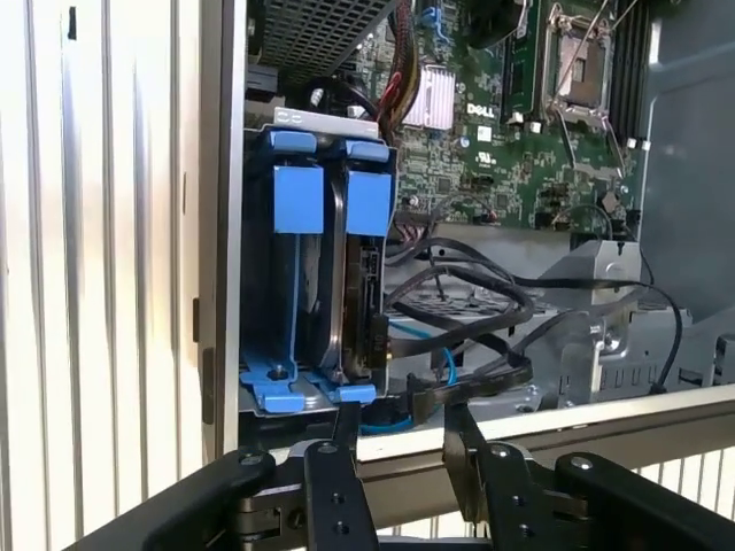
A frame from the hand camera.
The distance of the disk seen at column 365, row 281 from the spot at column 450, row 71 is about 23.3 cm.
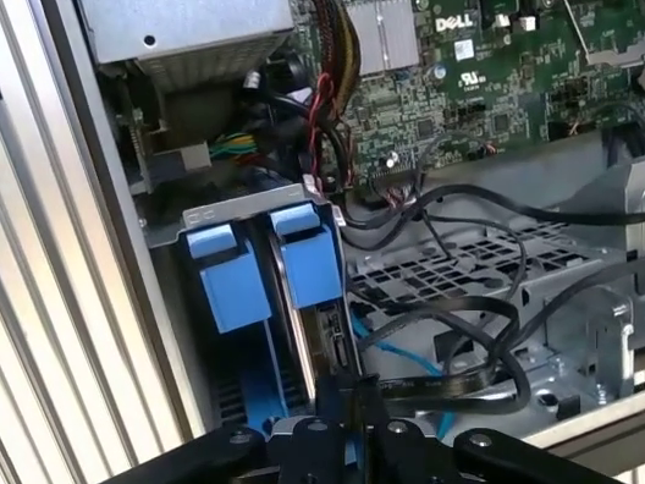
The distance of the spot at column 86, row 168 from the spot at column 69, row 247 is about 5.4 cm.
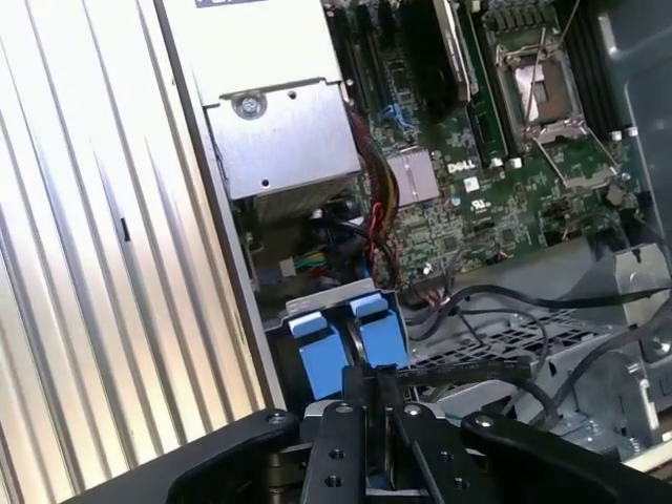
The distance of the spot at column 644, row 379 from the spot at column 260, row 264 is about 22.2 cm.
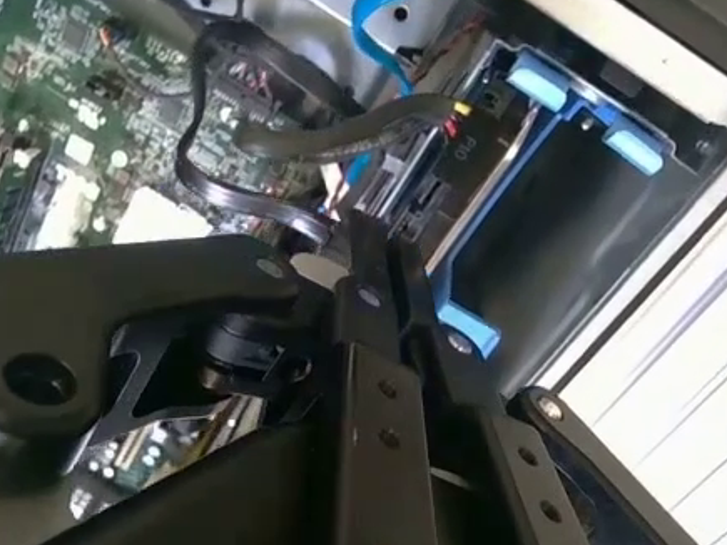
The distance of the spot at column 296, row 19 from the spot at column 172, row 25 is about 6.2 cm.
